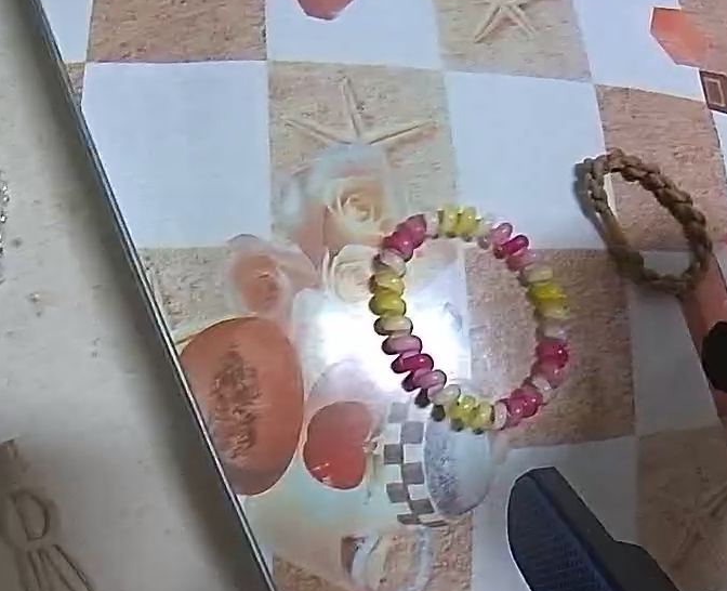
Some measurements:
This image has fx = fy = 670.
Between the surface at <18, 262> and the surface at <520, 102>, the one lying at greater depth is the surface at <520, 102>.
